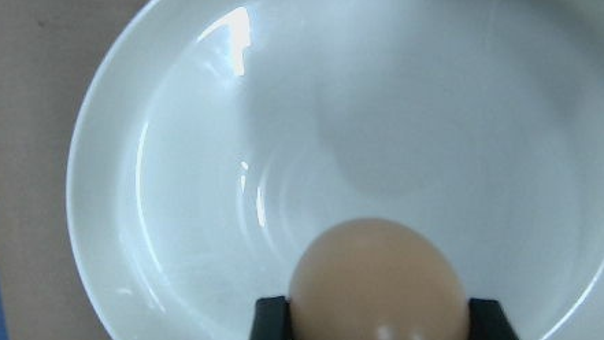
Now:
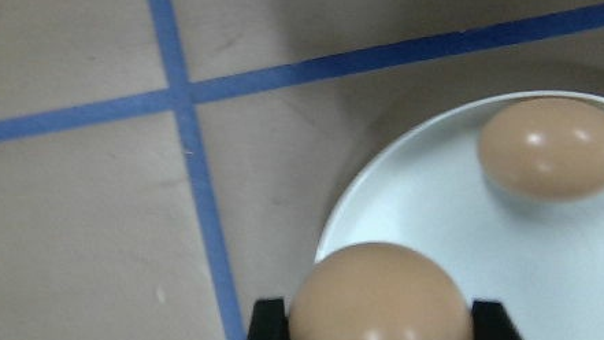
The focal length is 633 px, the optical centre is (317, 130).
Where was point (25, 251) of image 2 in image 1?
out of view
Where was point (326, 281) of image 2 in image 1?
moved
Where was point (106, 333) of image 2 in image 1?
out of view
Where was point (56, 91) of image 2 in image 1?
out of view
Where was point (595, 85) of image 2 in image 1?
out of view
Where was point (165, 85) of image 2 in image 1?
out of view
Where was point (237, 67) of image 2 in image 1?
out of view
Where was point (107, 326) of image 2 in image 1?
out of view
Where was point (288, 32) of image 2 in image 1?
out of view
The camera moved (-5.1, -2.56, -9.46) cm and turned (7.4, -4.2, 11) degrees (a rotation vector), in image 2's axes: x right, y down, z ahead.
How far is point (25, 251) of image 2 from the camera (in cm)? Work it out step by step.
Same point in image 1: out of view, so can't triangulate
Depth by eye ~ 29.9 cm
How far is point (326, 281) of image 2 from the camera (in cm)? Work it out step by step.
Same point in image 1: it moved, so can't triangulate
Depth by eye ~ 14.4 cm
